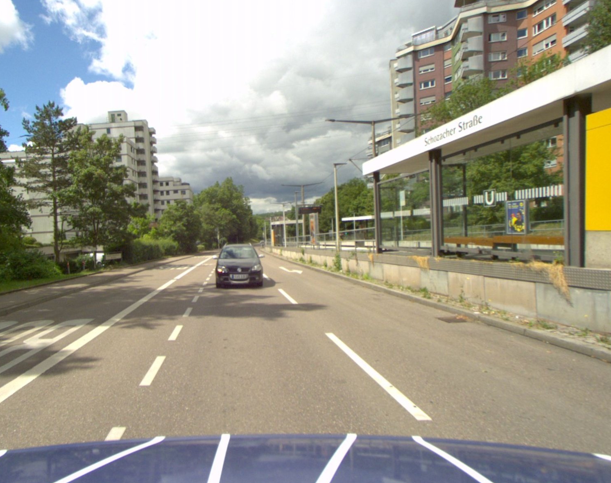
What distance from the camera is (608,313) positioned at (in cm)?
573

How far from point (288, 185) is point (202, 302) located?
47.0 m

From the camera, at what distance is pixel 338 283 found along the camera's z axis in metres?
14.4

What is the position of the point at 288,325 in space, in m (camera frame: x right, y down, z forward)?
(-0.43, 1.67, 7.40)

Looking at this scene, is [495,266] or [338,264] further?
[338,264]

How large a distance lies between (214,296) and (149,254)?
23.3m

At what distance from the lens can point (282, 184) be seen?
5613 cm

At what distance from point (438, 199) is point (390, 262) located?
3093mm

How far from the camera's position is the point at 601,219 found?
5.82 metres

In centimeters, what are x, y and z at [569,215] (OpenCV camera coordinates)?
(359, -35, 627)

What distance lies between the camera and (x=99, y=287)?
13.8m

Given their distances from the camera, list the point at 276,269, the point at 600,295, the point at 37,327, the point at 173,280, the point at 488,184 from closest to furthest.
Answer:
1. the point at 600,295
2. the point at 37,327
3. the point at 173,280
4. the point at 276,269
5. the point at 488,184

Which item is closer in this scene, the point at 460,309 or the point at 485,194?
the point at 460,309

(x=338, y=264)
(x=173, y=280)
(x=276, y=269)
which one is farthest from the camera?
(x=276, y=269)

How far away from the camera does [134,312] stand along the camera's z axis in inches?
340

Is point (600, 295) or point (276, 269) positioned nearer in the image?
point (600, 295)

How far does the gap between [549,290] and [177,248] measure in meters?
42.9

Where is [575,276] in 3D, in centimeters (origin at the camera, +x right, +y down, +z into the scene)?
(366, 51, 625)

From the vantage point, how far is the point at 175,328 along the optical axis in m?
7.09

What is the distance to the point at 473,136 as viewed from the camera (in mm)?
8016

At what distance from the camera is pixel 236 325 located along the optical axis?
24.0 feet

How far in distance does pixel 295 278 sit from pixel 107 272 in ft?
38.9

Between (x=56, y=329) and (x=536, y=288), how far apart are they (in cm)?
872
